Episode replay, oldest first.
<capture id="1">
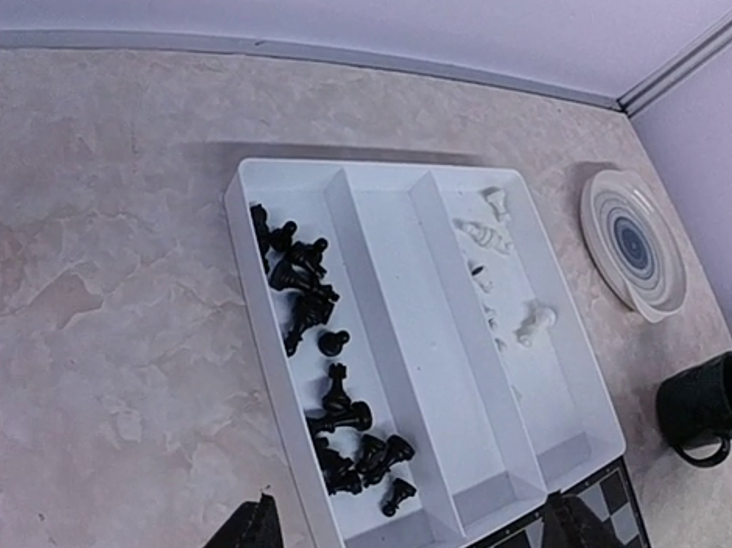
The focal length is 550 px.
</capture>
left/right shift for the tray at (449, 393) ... 1.3 in right
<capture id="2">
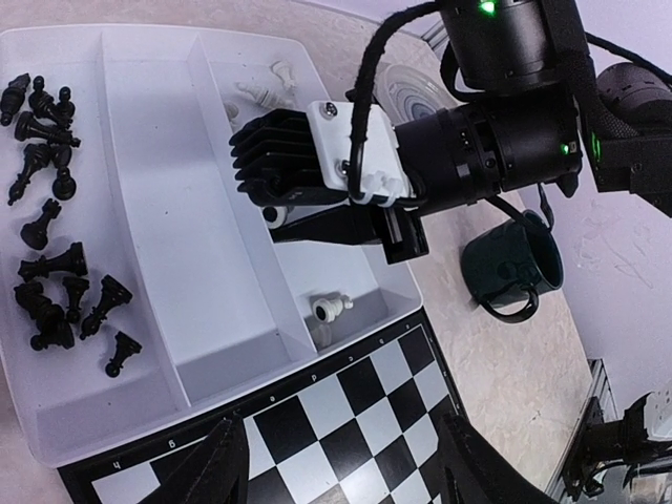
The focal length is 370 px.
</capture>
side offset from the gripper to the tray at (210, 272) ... 3.1 in left
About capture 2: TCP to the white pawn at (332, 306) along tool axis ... 5.8 in
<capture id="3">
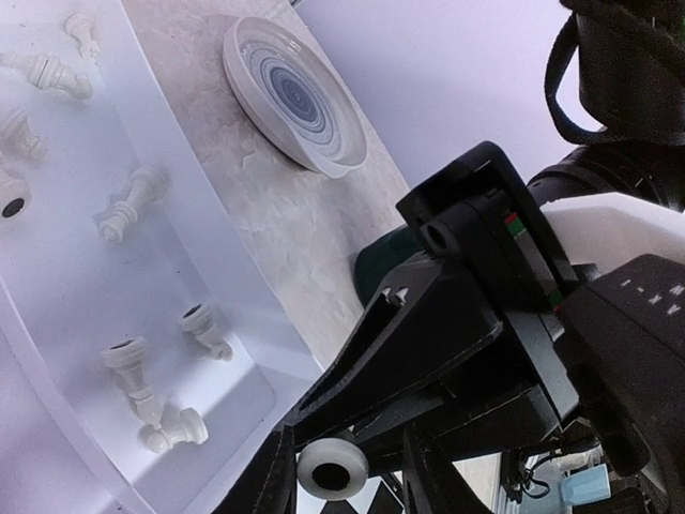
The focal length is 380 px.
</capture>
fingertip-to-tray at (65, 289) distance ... 4.7 in
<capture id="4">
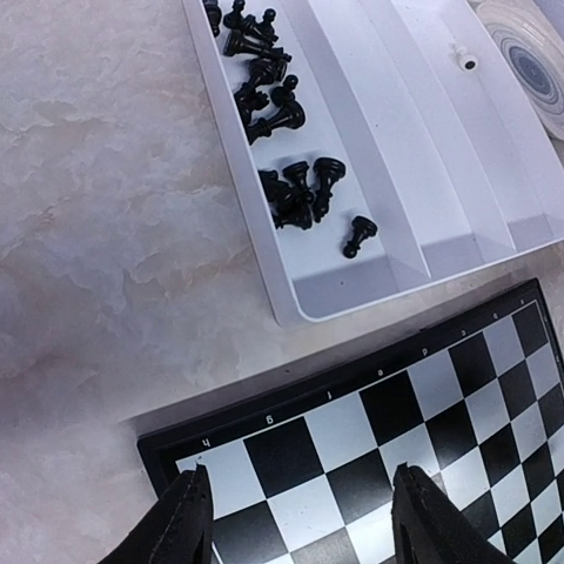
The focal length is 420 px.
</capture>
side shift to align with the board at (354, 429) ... 1.1 in right
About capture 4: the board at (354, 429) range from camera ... 7.8 in
